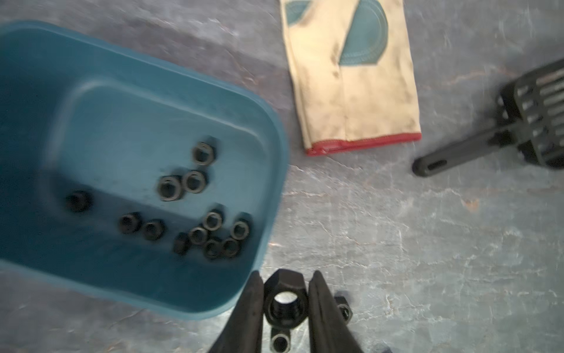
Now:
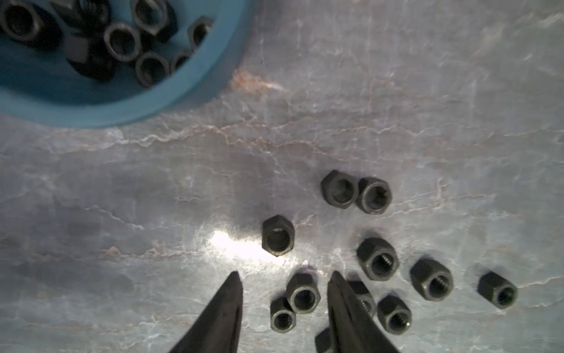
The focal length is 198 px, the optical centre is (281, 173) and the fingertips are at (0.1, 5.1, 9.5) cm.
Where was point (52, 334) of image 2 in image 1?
out of view
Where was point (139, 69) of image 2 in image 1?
[205, 248]
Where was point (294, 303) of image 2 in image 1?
out of view
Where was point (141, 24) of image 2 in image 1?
[208, 228]
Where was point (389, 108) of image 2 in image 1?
[346, 252]
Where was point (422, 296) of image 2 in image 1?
out of view
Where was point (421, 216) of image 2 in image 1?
[378, 322]
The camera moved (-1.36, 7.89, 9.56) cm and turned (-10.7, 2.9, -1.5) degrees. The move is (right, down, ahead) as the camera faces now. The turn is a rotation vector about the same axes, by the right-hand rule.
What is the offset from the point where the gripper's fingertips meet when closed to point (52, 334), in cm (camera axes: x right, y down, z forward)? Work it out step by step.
Match in image 1: out of view, so can't triangulate
Estimated depth ≈ 12.9 cm
Right of the camera ≈ -15.0 cm
Down from the camera ≈ 9.9 cm
Offset = (right, down, depth) - fingertips = (-15.0, 9.9, 12.9) - (0.1, 5.1, 9.5) = (-15.1, 4.8, 3.4) cm
Would closing now pinch that exact spot? no
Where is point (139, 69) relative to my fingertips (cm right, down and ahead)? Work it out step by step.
Match in image 1: (205, 248)
Lens distortion: small, but non-square pixels can throw off triangulation
Estimated depth ≈ 10.3 cm
Right of the camera ≈ -7.4 cm
Down from the camera ≈ -5.0 cm
Offset = (right, down, depth) - fingertips = (-7.4, -5.0, 10.3) - (0.1, 5.1, 9.5) = (-7.5, -10.1, 0.8) cm
Would closing now pinch that exact spot? no
